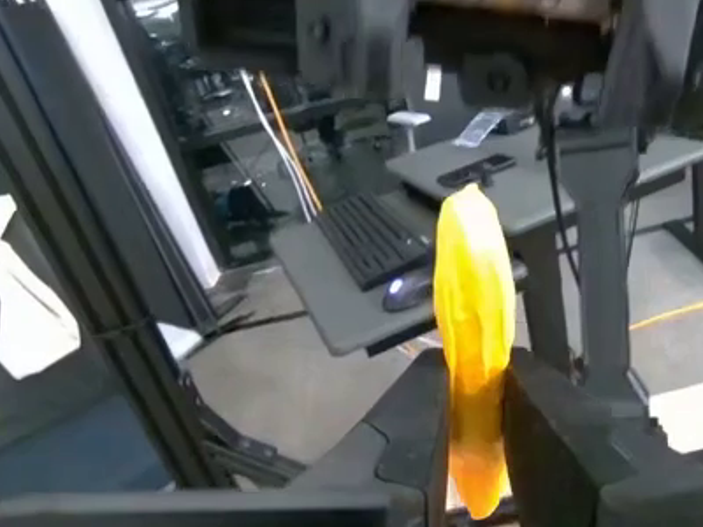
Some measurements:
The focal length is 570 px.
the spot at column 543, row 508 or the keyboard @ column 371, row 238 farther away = keyboard @ column 371, row 238
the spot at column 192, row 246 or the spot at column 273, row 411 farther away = spot at column 192, row 246
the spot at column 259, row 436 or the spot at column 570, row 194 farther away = spot at column 259, row 436
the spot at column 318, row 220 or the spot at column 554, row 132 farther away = spot at column 318, row 220
